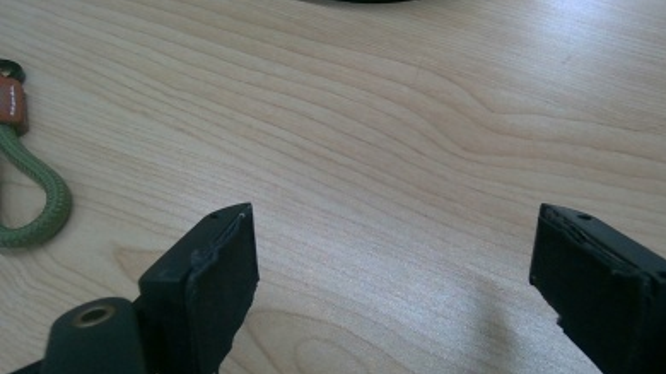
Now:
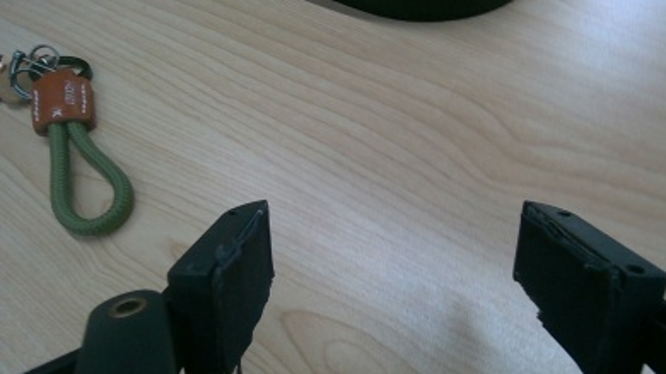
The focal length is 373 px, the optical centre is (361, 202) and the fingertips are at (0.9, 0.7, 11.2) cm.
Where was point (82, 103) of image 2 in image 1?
[11, 106]
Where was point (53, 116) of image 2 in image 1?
out of view
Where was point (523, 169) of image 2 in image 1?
[499, 139]
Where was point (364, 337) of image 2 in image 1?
[340, 332]
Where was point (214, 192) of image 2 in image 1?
[164, 188]
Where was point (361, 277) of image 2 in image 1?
[332, 266]
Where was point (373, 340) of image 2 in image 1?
[350, 335]
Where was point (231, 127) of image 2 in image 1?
[182, 120]
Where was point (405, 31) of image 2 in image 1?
[365, 13]
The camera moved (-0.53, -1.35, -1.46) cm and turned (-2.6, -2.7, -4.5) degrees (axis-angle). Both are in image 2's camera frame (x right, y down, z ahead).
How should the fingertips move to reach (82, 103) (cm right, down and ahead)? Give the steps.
In image 1: (11, 106)
Lens distortion: small
Corrected for the turn = (11, 106) rotated by (2.6, 2.7, 4.5) degrees = (47, 66)
Parallax in y = 66 - 103 = -37 px
Pixels from centre = 66 - 202 = -136 px
Depth = (focal length * move down - pixels from centre * move ahead) / parallax = (373 * (-1.35) - (-136) * (-1.46)) / (-37) = (-503.55 - 198.56) / (-37) = -702.11 / (-37) = 19.0 cm
Right of the camera ~ -14.4 cm
Down from the camera ~ -5.1 cm
From the fingertips = (right, down, depth) - fingertips = (-14.4, -5.1, 19.0) - (0.9, 0.7, 11.2) = (-15.3, -5.8, 7.8) cm
Between the fingers? no
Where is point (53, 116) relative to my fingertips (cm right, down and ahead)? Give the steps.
In image 1: out of view, so can't triangulate
Estimated depth ~ 17.5 cm
Right of the camera ~ -14.6 cm
Down from the camera ~ -4.1 cm
From the fingertips = (right, down, depth) - fingertips = (-14.6, -4.1, 17.5) - (0.9, 0.7, 11.2) = (-15.5, -4.8, 6.3) cm
Between the fingers? no
